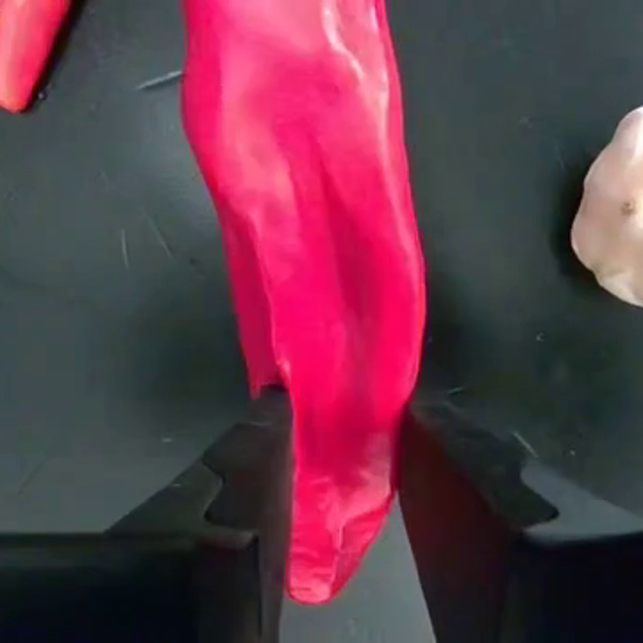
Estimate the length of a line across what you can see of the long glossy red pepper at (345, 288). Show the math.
Real span ≈ 3.4 cm
Endpoints: (235, 303), (423, 278)
Apparent span = √((423 − 235)² + (303 − 278)²) = 190 px
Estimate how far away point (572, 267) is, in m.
0.121
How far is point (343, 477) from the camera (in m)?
0.102
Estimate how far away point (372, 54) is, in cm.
8.6
